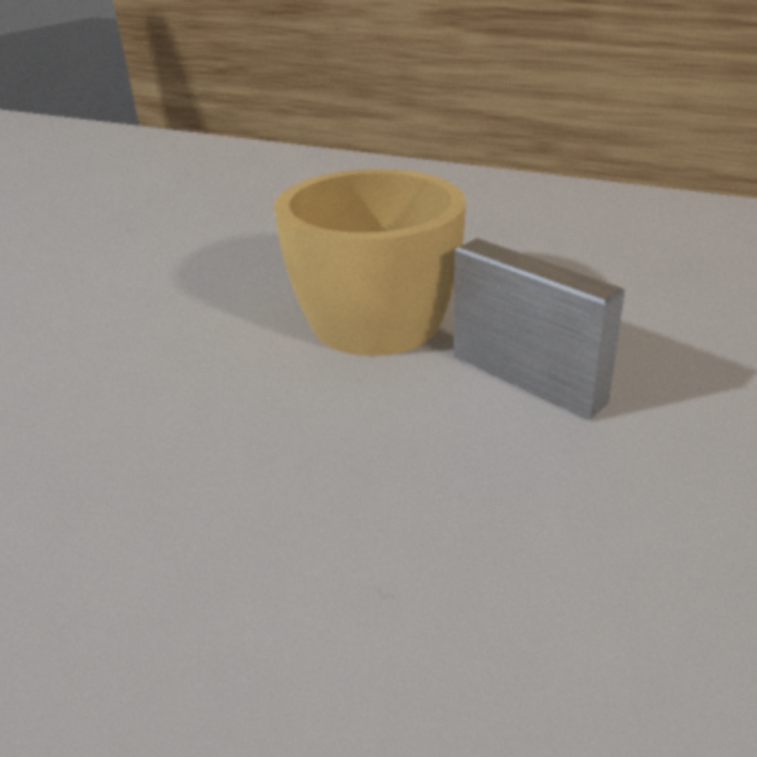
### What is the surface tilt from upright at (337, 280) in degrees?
6

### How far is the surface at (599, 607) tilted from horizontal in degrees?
0

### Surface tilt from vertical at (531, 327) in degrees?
0

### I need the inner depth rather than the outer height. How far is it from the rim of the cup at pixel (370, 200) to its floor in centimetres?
4.1

